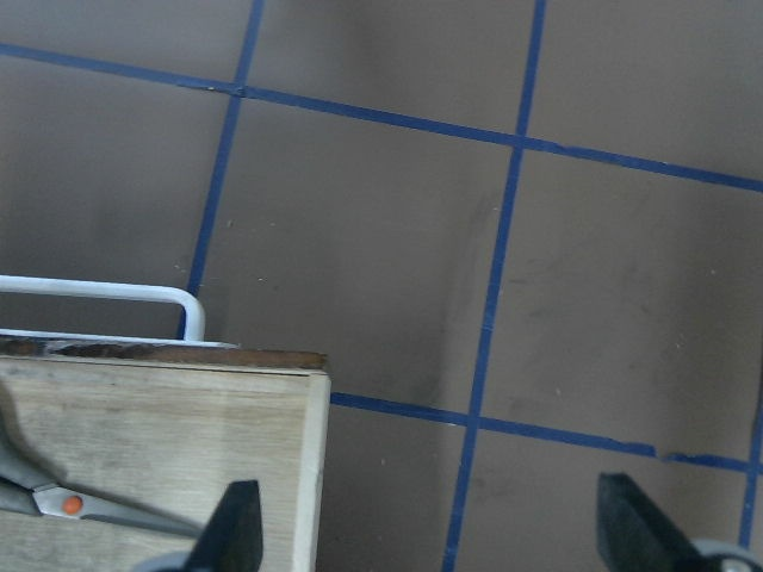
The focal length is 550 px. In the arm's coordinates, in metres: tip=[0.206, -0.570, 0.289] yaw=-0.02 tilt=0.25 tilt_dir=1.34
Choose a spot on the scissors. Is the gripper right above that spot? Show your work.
Scissors: pixel (32, 493)
Going straight down, the gripper lands at: (384, 409)
Gap right in the picture: about -0.209 m
Gap up in the picture: about -0.035 m
Picture right, in the arm's axes = (cos(yaw), sin(yaw)) = (cos(-0.02), sin(-0.02)) = (1.000, -0.020)
Picture up, in the arm's axes = (-sin(yaw), cos(yaw)) = (0.020, 1.000)
Move = gap right * picture right + gap up * picture up = -0.209 * (1.000, -0.020) + (-0.035) * (0.020, 1.000) = (-0.210, -0.031) m
Goal = tip + move = (0.206, -0.570) + (-0.210, -0.031) = (-0.004, -0.601) m
Length of the move = sqrt((-0.210)^2 + (-0.031)^2) = 0.212 m
Lined up (within 0.02 m)? 0.212 >= 0.02, so no
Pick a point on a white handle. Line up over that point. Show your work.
White handle: pixel (19, 285)
Going straight down, the gripper lands at: (384, 409)
Gap right in the picture: about -0.208 m
Gap up in the picture: about 0.083 m
Picture right, in the arm's axes = (cos(yaw), sin(yaw)) = (cos(-0.02), sin(-0.02)) = (1.000, -0.020)
Picture up, in the arm's axes = (-sin(yaw), cos(yaw)) = (0.020, 1.000)
Move = gap right * picture right + gap up * picture up = -0.208 * (1.000, -0.020) + 0.083 * (0.020, 1.000) = (-0.206, 0.087) m
Goal = tip + move = (0.206, -0.570) + (-0.206, 0.087) = (0.000, -0.483) m
Length of the move = sqrt((-0.206)^2 + 0.087^2) = 0.224 m
Lined up before the move (within 0.02 m)? 0.224 >= 0.02, so no
